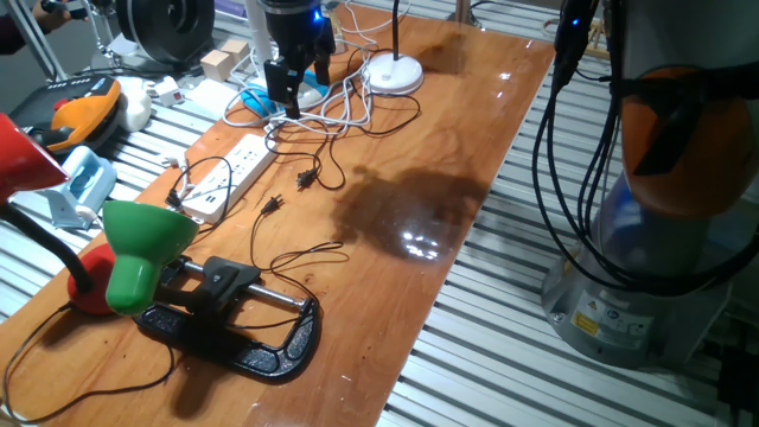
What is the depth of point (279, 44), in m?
0.74
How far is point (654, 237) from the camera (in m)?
0.66
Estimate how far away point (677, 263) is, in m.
0.65
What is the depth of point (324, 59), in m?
0.83
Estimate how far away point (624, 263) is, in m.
0.67
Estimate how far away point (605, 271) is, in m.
0.69
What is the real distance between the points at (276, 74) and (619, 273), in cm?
51.2
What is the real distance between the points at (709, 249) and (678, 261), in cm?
4.4
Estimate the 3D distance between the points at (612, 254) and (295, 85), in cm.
47.8
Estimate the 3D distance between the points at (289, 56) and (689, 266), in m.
0.57
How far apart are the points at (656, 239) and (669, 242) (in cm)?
1.5
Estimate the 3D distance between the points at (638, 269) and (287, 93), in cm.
50.9
